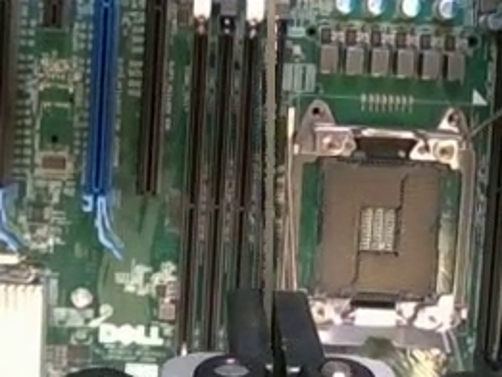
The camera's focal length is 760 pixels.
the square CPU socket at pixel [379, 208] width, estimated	4.8 cm
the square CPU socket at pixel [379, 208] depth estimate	31.1 cm
